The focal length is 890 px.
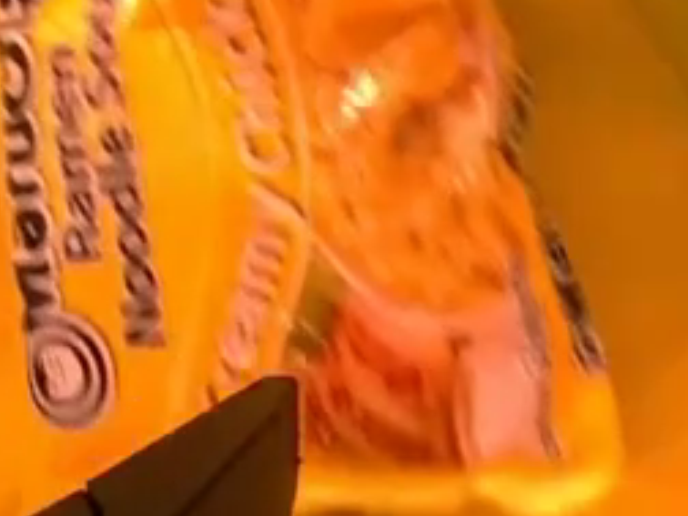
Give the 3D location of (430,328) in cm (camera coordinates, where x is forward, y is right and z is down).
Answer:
(15.4, 1.5, 1.2)

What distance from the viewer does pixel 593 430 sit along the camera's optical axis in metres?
0.155

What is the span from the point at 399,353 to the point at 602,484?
4.4cm

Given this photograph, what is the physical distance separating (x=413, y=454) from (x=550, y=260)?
4.2cm

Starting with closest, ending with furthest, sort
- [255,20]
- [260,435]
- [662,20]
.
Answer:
[260,435] → [255,20] → [662,20]

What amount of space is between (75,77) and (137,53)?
0.013 m

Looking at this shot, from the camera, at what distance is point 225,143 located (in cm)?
15.3

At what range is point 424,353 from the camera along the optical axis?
154 mm

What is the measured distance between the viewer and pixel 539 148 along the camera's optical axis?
0.194 meters

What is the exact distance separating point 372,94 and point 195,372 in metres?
0.058

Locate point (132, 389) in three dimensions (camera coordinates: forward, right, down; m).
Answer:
(0.165, -0.038, 0.024)

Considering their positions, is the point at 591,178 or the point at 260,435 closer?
the point at 260,435

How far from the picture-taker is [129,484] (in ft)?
0.254

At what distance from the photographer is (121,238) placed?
0.161 metres

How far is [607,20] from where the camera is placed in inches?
7.45

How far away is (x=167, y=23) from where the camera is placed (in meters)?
0.153

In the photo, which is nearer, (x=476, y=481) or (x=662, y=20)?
(x=476, y=481)

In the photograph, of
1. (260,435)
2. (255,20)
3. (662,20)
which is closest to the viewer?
(260,435)

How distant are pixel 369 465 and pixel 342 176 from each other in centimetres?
5.2

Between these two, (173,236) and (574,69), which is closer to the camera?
(173,236)

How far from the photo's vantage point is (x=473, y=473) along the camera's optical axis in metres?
0.154

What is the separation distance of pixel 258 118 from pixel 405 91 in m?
0.025

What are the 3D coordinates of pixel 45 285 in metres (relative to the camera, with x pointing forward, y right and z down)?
(0.168, -0.054, 0.005)
